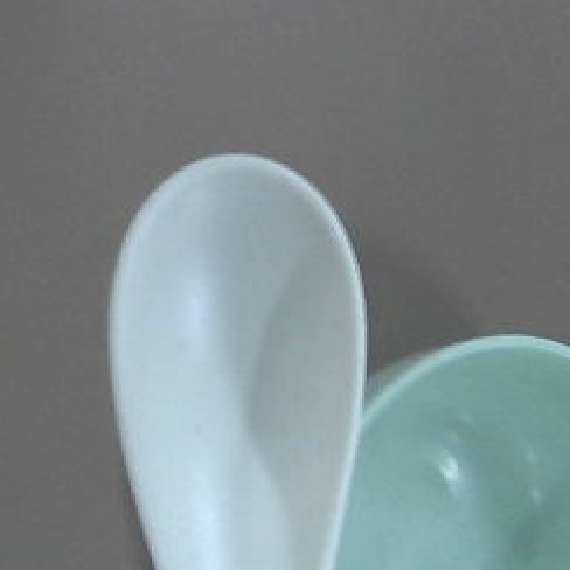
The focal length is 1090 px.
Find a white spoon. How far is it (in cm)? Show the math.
Location: (237, 302)
Opposite edges: (131, 488), (344, 488)
Apparent size = 344 - 131 = 213 px
Actual size: about 3.0 cm
Depth = focal length * actual size / apparent size = 1090 * 3.0 / 213 = 15.4 cm
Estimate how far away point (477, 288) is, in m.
0.35
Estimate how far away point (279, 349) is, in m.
0.17
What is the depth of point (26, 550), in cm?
29.0
